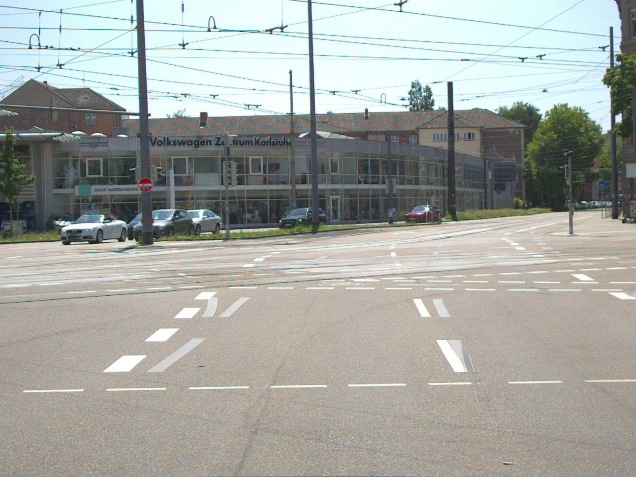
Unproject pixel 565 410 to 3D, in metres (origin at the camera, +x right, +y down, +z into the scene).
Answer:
(1.92, 1.32, 10.59)

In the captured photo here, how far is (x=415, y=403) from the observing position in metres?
11.0

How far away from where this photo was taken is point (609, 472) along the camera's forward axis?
319 inches

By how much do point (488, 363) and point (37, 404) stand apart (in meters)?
4.82

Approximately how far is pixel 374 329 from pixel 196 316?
2.94 meters

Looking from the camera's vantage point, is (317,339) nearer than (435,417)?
No

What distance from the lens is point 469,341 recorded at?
1589cm

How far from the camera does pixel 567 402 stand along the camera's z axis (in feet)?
36.0

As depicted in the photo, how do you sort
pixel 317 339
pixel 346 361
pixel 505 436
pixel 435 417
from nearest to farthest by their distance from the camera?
1. pixel 505 436
2. pixel 435 417
3. pixel 346 361
4. pixel 317 339

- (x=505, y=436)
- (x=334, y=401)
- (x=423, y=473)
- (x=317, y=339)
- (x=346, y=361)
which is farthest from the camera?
(x=317, y=339)

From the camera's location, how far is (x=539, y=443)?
8.89 metres

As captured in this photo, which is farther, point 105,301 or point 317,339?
point 105,301

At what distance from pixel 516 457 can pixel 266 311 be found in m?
11.4

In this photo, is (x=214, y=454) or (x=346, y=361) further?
(x=346, y=361)

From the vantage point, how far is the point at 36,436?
9.38 m

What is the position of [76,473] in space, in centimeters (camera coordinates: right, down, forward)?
(-142, 137, 799)

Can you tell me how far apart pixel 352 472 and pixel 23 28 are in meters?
22.7

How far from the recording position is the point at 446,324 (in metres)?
17.9

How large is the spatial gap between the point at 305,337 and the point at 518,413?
6047 mm

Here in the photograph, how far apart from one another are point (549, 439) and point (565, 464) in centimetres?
93

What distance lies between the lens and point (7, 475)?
7921 mm

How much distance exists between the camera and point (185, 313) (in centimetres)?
1950

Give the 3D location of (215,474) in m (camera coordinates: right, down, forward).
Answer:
(-0.59, 1.36, 7.90)
